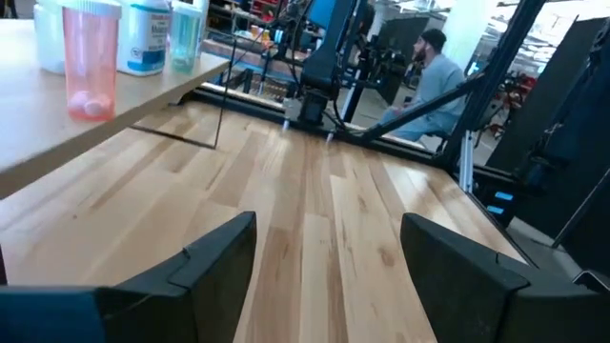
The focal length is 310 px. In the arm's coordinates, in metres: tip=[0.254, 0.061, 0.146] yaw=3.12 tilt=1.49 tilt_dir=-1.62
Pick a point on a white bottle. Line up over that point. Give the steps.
White bottle: pixel (145, 19)
Where the gripper would land: below the picture
Error right in the picture ≈ -0.155 m
Error up in the picture ≈ 0.182 m
Picture right, in the arm's axes = (cos(yaw), sin(yaw)) = (cos(3.12), sin(3.12)) = (-1.000, 0.022)
Picture up, in the arm's axes = (-sin(yaw), cos(yaw)) = (-0.022, -1.000)
Move = error right × picture right + error up × picture up = -0.155 × (-1.000, 0.022) + 0.182 × (-0.022, -1.000) = (0.151, -0.185) m
Goal = tip + move = (0.254, 0.061) + (0.151, -0.185) = (0.405, -0.124) m
Distance to move = √(0.151² + (-0.185)²) = 0.239 m
Lined up to begin with (within 0.02 m)? 0.239 ≥ 0.02, so no
